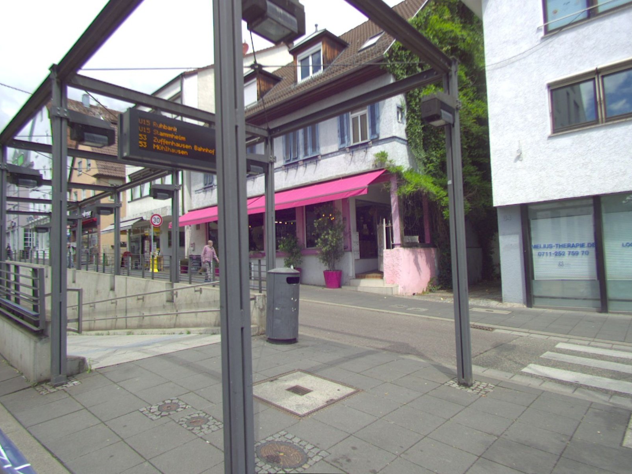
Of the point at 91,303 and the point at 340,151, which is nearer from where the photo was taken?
the point at 91,303

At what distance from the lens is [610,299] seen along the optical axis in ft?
29.3

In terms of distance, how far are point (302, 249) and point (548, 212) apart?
8.17m

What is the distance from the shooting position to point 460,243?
4.15 meters

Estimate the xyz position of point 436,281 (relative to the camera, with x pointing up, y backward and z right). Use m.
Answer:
(-1.51, -13.77, 4.15)

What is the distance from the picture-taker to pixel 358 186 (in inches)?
468

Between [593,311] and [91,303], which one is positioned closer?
[593,311]

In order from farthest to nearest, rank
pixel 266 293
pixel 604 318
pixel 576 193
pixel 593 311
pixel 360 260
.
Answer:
1. pixel 360 260
2. pixel 266 293
3. pixel 576 193
4. pixel 593 311
5. pixel 604 318

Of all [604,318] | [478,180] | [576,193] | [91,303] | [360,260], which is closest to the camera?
[604,318]

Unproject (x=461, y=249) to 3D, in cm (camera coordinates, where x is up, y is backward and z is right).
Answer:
(-12, -409, 149)

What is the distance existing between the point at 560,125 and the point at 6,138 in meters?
11.3

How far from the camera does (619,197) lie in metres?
9.02

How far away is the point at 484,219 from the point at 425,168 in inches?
151

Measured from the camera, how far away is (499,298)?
10.8m

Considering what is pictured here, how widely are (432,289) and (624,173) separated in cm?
622

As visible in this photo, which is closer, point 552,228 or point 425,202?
point 552,228

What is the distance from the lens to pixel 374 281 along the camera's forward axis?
13022 mm

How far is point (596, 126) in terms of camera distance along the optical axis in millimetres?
8986

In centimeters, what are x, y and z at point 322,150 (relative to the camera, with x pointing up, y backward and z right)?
(315, -1469, 23)

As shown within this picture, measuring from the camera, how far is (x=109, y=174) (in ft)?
96.9

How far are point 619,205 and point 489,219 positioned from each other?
20.9 feet

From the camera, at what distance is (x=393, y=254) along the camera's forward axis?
12.6 metres

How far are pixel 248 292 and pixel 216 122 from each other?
1080cm
